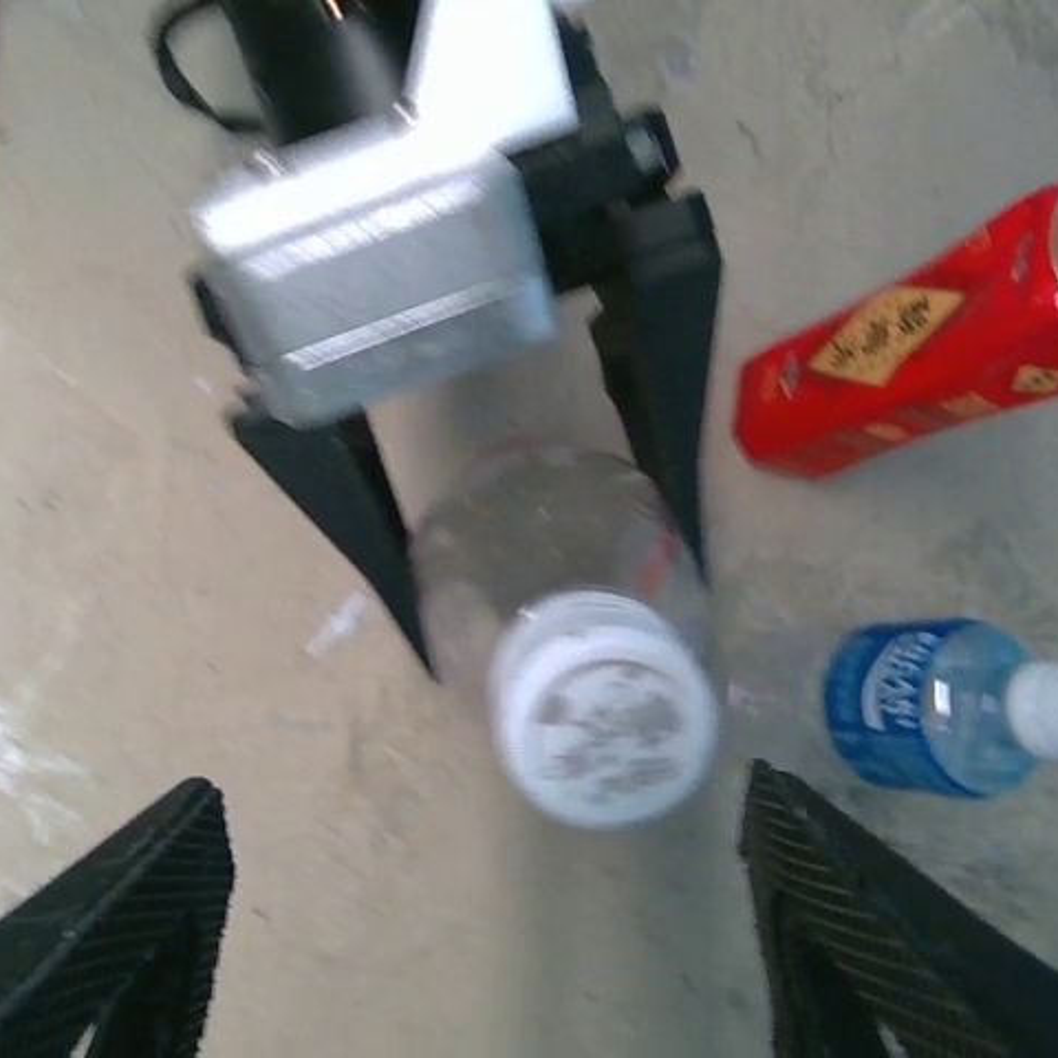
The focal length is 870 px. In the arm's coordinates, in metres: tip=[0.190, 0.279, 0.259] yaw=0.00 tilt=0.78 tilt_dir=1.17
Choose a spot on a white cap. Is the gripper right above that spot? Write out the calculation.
White cap: at (605, 710)
Going straight down, the gripper lands at: (249, 747)
Offset right in the picture ~ 0.021 m
Offset up in the picture ~ 0.012 m
Picture right, in the arm's axes = (cos(yaw), sin(yaw)) = (cos(0.00), sin(0.00)) = (1.000, 0.000)
Picture up, in the arm's axes = (-sin(yaw), cos(yaw)) = (0.000, 1.000)
Move = offset right * picture right + offset up * picture up = 0.021 * (1.000, 0.000) + 0.012 * (0.000, 1.000) = (0.021, 0.012) m
Goal = tip + move = (0.190, 0.279) + (0.021, 0.012) = (0.211, 0.291) m
Length of the move = sqrt(0.021**2 + 0.012**2) = 0.024 m
Lined up (within 0.02 m)? 0.024 >= 0.02, so no
